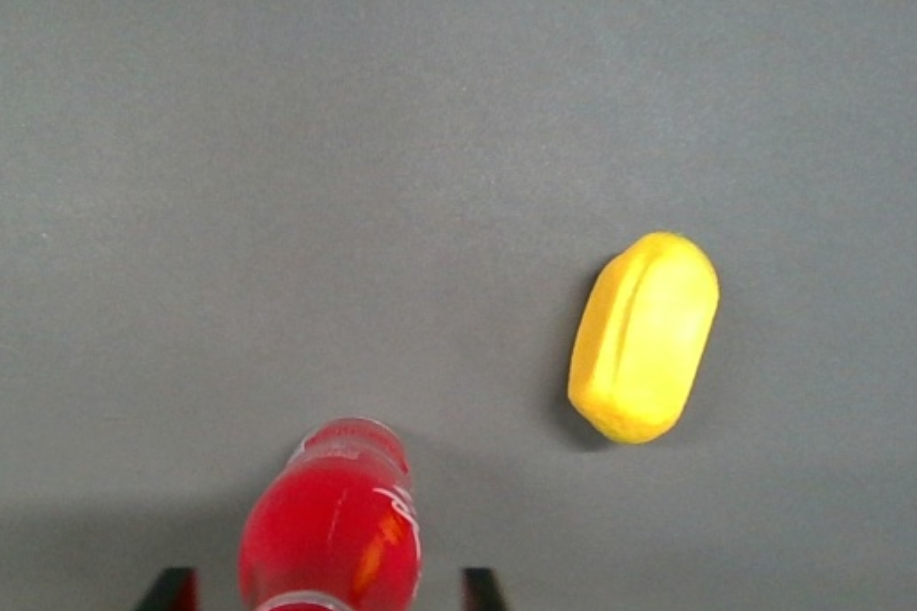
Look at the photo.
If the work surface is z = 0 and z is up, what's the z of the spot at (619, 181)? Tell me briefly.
Measured up from the work surface, the spot at (619, 181) is at 0 cm.
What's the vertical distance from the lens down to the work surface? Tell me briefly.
The camera is 31 cm above the work surface.
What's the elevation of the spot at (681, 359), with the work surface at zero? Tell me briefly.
The spot at (681, 359) is 4 cm above the work surface.
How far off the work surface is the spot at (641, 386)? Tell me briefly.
The spot at (641, 386) is 4 cm above the work surface.
